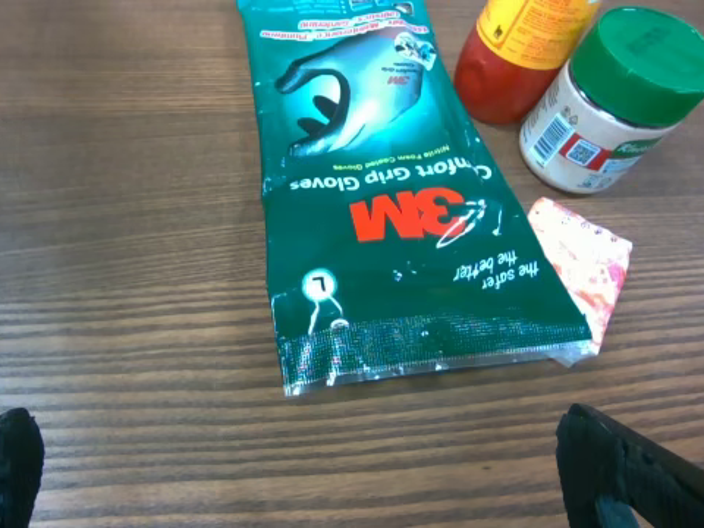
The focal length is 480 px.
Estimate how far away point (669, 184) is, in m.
0.310
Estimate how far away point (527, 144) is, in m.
0.299
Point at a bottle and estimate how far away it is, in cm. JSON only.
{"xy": [643, 71], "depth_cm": 23.0}
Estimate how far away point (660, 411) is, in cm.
23.5
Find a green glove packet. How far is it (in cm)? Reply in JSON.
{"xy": [415, 288], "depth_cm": 22.0}
